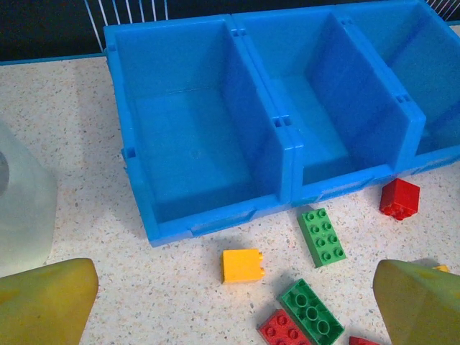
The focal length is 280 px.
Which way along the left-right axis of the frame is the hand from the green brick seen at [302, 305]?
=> Left
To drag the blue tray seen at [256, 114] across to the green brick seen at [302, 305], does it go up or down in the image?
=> Down
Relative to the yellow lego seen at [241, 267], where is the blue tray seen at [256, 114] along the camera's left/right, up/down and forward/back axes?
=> Right: 17 mm; up: 163 mm; forward: 19 mm
